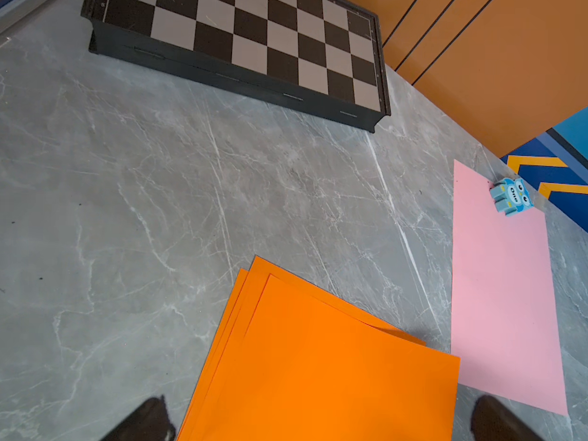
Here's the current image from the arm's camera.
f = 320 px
Given the pink paper at (505,338) and the orange sheet at (328,431), the closer one to the gripper is the orange sheet.
